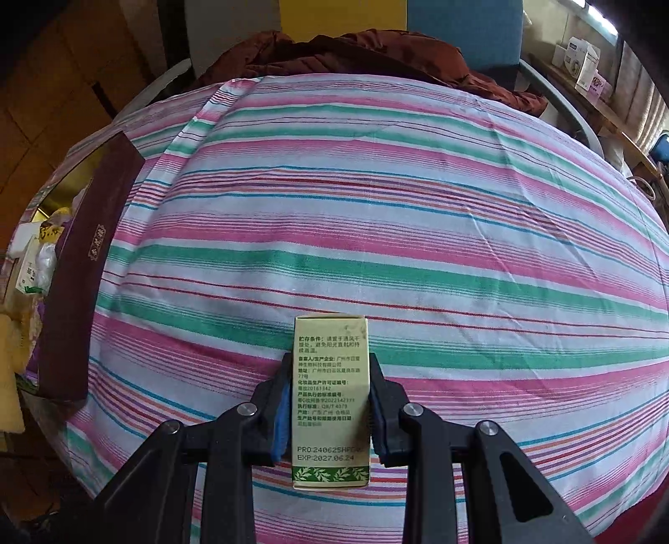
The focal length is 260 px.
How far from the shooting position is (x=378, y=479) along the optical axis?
0.331ft

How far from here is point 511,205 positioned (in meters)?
0.155

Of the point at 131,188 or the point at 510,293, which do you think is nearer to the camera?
the point at 510,293

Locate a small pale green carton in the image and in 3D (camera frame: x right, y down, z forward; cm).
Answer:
[330, 401], at (0.1, 4.2, 9.4)

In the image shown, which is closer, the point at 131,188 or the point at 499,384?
the point at 499,384

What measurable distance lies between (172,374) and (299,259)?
0.342 ft

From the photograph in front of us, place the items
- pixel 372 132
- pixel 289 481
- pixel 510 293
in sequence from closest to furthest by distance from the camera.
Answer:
pixel 289 481
pixel 510 293
pixel 372 132

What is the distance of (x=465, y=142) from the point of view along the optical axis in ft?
0.599

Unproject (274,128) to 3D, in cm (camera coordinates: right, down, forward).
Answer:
(-5.1, -15.5, 20.3)

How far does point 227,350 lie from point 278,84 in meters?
0.320

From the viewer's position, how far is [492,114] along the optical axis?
0.662 ft

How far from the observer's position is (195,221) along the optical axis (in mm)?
167

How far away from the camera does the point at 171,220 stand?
0.171 meters

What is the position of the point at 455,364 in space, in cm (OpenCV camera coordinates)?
(6.7, 3.8, 12.0)

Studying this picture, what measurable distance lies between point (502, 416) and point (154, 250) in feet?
0.834

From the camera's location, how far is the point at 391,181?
0.547 ft

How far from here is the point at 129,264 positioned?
16.4cm

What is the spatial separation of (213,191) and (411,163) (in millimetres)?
157
